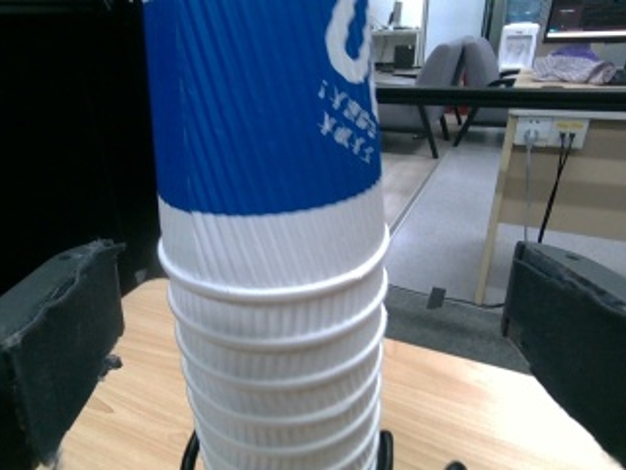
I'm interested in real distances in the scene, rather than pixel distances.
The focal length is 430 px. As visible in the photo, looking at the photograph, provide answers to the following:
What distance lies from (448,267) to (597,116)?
2.614 feet

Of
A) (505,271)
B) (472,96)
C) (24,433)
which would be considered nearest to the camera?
(24,433)

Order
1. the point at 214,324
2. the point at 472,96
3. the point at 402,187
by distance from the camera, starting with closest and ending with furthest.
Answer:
the point at 214,324
the point at 472,96
the point at 402,187

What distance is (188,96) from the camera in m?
0.10

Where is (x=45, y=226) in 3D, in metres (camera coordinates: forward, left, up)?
(1.072, 0.711, 0.023)

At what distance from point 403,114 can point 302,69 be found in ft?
10.46

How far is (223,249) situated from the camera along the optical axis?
0.11 m

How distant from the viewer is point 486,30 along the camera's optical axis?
169.10 inches

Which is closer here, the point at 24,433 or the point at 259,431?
the point at 24,433

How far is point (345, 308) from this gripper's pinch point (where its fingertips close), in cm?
2.4

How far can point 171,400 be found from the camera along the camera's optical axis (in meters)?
0.38

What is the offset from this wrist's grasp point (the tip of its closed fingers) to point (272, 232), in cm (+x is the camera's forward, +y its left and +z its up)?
(-0.1, 1.0, 0.7)

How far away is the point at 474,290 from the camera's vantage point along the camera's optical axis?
1676 mm

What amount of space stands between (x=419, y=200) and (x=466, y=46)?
1.44 m

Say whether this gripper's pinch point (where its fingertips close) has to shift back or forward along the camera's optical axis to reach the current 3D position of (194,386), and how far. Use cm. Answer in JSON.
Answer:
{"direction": "forward", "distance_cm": 3.6}

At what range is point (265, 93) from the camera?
3.92 inches

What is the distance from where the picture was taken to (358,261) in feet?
0.41

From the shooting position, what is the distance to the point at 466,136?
3669mm

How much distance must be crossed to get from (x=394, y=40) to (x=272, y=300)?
5224mm

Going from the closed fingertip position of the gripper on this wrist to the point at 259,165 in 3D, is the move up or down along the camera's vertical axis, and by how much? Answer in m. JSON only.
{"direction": "up", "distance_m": 0.024}

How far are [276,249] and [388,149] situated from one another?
3382mm

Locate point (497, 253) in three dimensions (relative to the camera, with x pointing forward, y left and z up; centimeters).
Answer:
(191.7, -79.6, -8.1)

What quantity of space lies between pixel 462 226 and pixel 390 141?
1611 mm

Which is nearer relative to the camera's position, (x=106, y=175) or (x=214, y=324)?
(x=214, y=324)

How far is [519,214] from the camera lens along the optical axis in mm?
1388

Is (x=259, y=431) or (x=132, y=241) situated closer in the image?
(x=259, y=431)

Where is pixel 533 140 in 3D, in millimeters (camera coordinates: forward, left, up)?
(1278, -630, 274)
